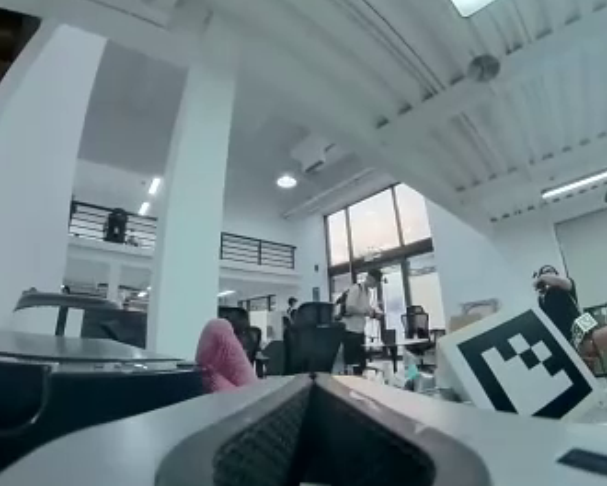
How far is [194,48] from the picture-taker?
51.42 inches

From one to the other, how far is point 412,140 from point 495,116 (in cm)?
88.5

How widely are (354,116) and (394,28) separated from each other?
77.9 cm

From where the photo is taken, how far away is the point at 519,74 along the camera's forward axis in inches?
57.24

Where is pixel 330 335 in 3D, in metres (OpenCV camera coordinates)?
(0.194, 0.680, 1.964)

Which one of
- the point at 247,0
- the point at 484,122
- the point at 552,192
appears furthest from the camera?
the point at 552,192

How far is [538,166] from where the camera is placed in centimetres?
278.7

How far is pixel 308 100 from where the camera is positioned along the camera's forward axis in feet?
5.854

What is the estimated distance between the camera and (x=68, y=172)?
2675mm

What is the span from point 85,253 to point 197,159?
6.045 m

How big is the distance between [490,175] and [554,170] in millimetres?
856

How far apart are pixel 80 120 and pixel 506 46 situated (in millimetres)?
4004

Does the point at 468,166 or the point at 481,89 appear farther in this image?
the point at 468,166

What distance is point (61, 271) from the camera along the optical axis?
3534 millimetres

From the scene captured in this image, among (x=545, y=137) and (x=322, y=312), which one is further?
(x=545, y=137)

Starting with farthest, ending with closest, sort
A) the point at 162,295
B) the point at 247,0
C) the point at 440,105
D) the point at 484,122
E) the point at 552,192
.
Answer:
the point at 552,192, the point at 484,122, the point at 440,105, the point at 247,0, the point at 162,295

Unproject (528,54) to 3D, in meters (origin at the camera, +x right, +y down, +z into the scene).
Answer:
(1.575, -1.318, 1.375)

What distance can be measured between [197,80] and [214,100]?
5.31 inches

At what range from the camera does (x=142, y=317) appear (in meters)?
1.199

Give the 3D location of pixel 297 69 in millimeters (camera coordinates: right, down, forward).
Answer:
(-47, -1206, 1730)

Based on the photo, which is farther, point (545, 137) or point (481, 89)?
point (545, 137)

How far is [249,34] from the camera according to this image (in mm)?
1474

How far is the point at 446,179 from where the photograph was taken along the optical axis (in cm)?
324.4
